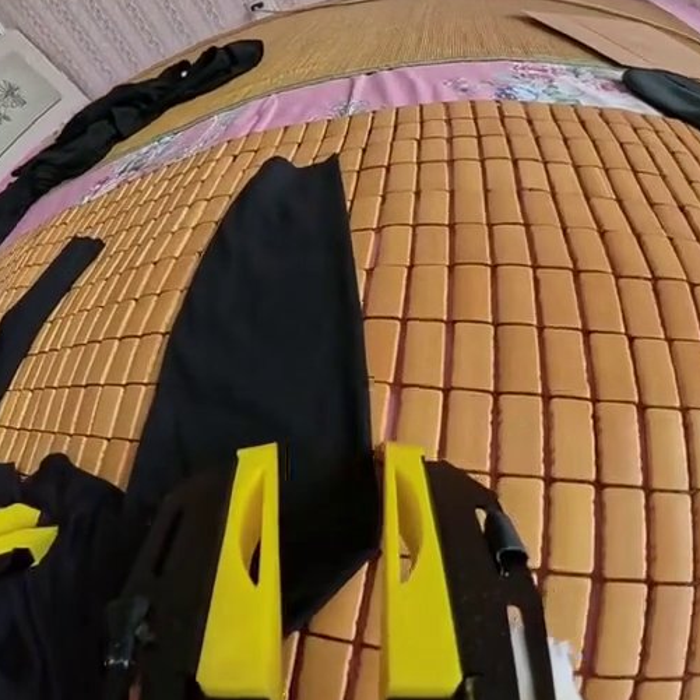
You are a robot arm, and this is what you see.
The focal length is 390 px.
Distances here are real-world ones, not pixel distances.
<question>What is the direct line distance between pixel (193, 228) and pixel (507, 231)? Tell me briefly.</question>
<answer>Pixel (193, 228) and pixel (507, 231) sit about 26.2cm from each other.</answer>
<question>What's the depth to pixel (129, 220)? Tell me briefly.</question>
<answer>From the viewpoint of this photo, pixel (129, 220) is 40.1cm away.</answer>
<question>depth from camera for pixel (560, 292)
Use a full sentence.</question>
<answer>As far as I can tell, pixel (560, 292) is 20.7cm from the camera.</answer>
